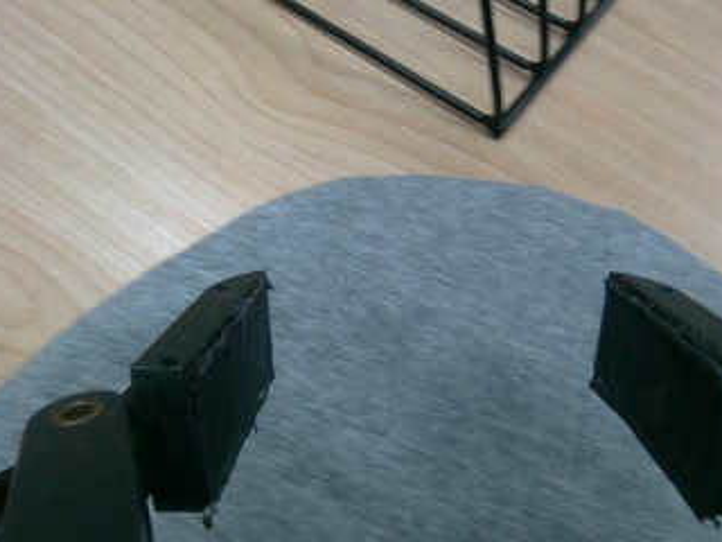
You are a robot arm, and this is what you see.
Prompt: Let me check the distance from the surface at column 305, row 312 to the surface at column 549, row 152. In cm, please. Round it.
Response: 10

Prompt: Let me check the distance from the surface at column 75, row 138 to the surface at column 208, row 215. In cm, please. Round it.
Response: 5

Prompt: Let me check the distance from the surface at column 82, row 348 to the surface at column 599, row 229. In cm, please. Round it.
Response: 14

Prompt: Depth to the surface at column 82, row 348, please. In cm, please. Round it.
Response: 12

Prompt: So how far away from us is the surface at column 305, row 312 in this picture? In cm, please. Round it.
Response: 13

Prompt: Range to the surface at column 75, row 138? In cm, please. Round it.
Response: 16

